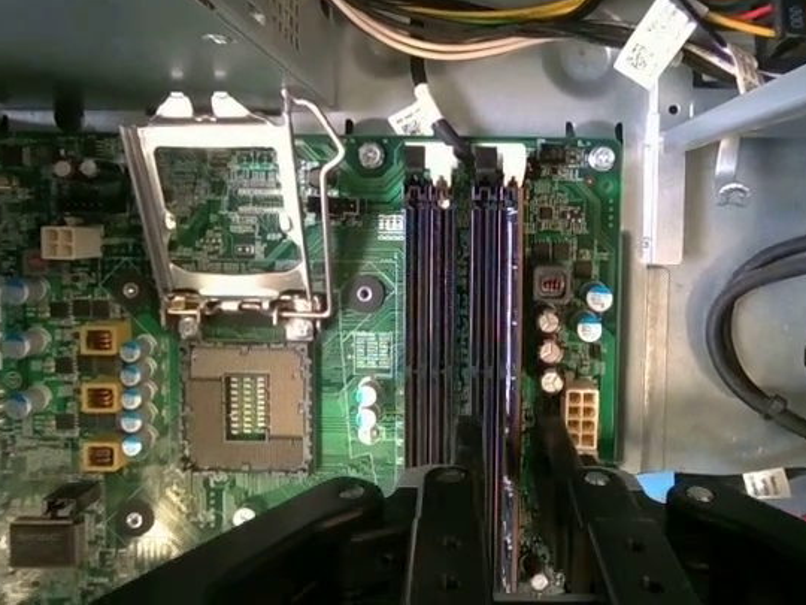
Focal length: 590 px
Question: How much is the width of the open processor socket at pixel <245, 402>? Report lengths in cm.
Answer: Best guess: 3.9 centimetres.

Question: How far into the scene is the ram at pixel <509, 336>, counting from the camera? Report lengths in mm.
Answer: It's roughly 172 millimetres from the lens.

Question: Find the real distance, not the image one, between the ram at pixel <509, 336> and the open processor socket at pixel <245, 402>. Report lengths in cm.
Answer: The distance is about 8.8 centimetres.

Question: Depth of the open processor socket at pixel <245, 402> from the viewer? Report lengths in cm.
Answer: About 18.8 centimetres from the camera.

